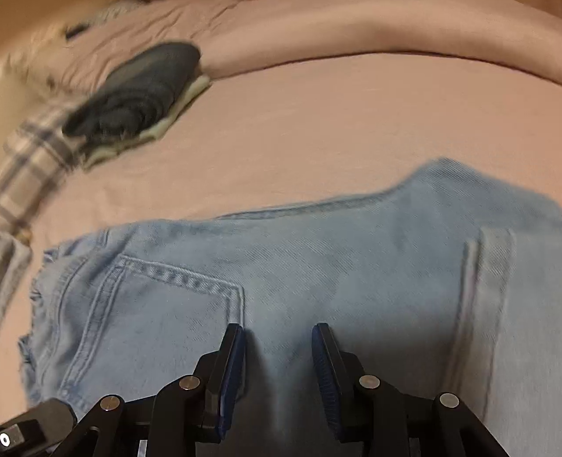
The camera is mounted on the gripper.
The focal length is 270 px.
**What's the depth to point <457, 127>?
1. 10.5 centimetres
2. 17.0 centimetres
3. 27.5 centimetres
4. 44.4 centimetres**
2

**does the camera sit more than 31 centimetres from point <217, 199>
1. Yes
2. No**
2

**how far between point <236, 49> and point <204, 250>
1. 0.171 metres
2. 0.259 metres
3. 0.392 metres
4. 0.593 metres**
3

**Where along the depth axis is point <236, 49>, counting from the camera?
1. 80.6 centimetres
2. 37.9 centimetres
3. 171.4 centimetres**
2

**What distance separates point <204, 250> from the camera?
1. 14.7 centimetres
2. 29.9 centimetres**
1

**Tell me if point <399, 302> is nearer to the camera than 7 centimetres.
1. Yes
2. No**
2

